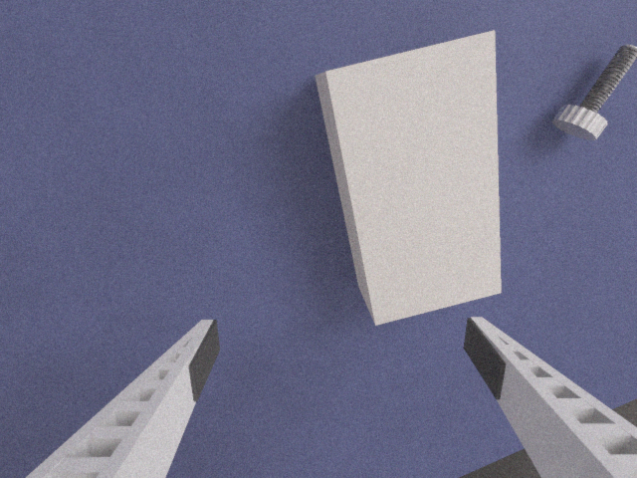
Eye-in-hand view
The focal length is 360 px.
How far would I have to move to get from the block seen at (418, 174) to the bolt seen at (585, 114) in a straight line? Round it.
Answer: 8 cm
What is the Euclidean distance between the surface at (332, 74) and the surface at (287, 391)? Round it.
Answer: 17 cm
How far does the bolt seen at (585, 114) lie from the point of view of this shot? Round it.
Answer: 15 cm
